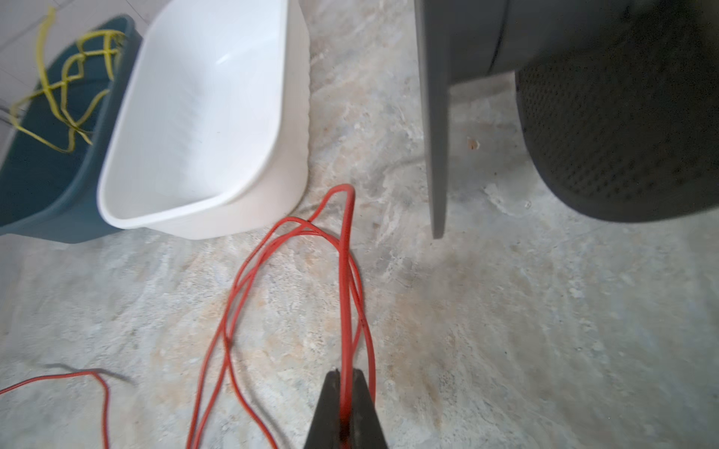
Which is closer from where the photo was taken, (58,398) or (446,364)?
(446,364)

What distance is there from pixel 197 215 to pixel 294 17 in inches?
6.59

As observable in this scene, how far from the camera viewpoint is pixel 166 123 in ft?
0.831

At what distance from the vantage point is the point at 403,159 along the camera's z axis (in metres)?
0.192

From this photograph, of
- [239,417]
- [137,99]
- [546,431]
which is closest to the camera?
[546,431]

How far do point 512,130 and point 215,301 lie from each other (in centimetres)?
25.4

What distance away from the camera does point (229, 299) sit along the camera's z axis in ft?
0.680

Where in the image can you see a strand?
[344,279]

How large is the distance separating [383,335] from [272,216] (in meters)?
0.116

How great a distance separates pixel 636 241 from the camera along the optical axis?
0.439ft

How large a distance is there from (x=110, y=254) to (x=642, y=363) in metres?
0.429

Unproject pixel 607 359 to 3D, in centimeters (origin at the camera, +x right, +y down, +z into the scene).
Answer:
(12.9, 5.4, 12.4)

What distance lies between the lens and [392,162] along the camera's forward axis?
19.5 centimetres

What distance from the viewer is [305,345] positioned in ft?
0.575

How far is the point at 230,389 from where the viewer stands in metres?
0.184

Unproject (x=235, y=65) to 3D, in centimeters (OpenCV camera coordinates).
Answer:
(-13.0, -19.4, 29.6)

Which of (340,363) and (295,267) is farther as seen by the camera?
(295,267)

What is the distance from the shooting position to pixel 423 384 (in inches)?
5.75
